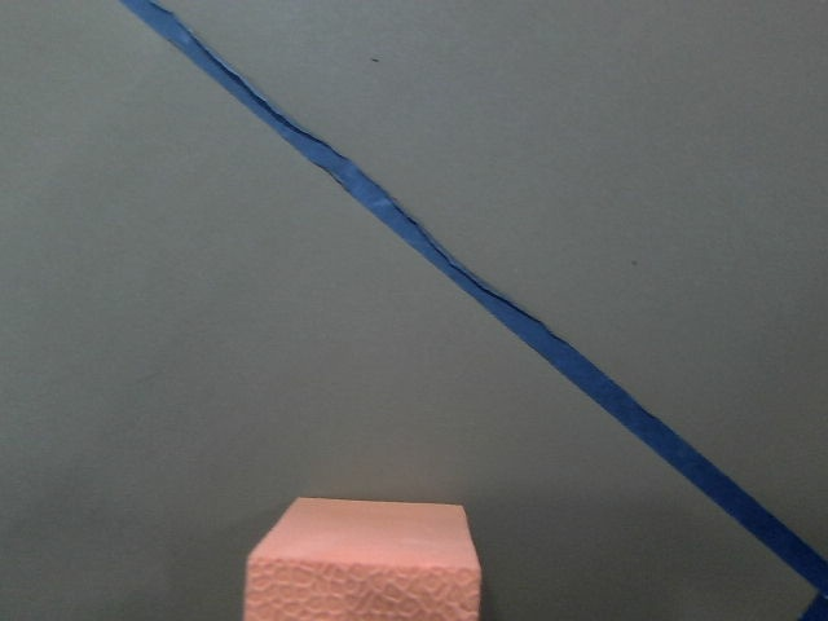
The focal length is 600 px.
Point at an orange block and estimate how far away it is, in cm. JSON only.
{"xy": [364, 563], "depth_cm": 14.9}
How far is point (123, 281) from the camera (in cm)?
22.0
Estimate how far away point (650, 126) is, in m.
0.224
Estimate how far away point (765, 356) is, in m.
0.218
